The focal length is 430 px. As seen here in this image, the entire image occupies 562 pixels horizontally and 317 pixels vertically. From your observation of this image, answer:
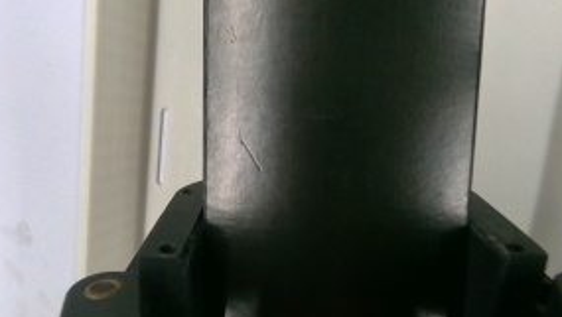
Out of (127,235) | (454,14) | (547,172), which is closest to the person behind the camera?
(454,14)

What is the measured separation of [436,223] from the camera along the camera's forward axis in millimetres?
79

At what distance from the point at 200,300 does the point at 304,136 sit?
0.120 ft

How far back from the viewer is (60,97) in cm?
20.4

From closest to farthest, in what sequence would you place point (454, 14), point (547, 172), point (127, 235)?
point (454, 14) < point (547, 172) < point (127, 235)

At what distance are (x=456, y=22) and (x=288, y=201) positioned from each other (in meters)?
0.043

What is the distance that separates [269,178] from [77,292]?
0.038 m

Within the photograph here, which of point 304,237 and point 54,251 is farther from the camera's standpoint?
point 54,251

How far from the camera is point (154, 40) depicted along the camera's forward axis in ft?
0.626

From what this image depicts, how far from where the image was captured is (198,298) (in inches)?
3.04

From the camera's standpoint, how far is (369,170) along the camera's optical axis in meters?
0.079

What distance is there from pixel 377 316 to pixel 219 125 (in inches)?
1.86

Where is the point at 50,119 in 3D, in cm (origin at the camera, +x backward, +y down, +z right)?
(-20.6, -1.9, -11.1)

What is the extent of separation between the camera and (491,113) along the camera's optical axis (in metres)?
0.171

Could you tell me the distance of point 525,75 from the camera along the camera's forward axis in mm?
168

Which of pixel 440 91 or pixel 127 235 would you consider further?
pixel 127 235

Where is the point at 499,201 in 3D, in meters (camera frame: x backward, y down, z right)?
(-0.173, 0.018, 0.089)

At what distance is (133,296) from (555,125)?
16.8 cm

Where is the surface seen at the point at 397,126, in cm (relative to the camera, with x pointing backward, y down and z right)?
(-7.8, -0.6, 2.1)

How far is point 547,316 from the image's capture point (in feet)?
0.220

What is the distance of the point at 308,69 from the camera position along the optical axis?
0.257 ft
